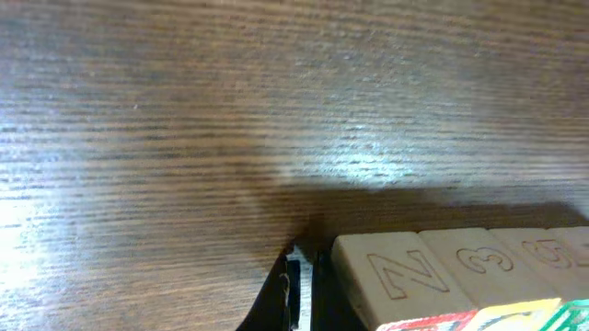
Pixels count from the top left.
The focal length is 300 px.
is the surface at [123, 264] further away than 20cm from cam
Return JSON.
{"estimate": false}
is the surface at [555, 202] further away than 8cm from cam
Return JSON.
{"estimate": true}
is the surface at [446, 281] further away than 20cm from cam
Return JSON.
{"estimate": false}
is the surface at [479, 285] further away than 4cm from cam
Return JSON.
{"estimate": true}
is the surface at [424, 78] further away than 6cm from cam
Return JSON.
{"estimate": true}
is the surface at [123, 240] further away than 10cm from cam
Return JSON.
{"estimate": false}
